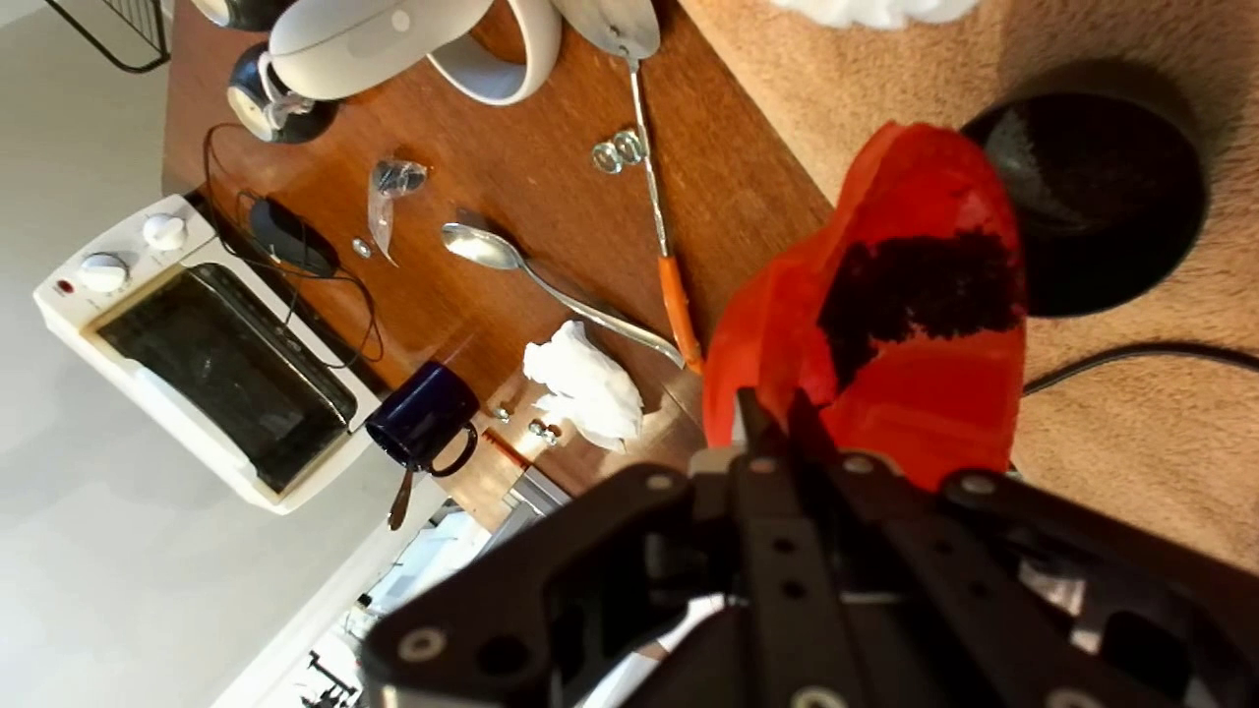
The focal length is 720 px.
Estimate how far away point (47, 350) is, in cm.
154.9
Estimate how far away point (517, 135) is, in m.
0.453
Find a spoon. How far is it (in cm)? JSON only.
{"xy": [474, 244], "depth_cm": 54.2}
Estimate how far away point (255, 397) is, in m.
1.036
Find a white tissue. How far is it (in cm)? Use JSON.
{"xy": [596, 399], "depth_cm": 59.2}
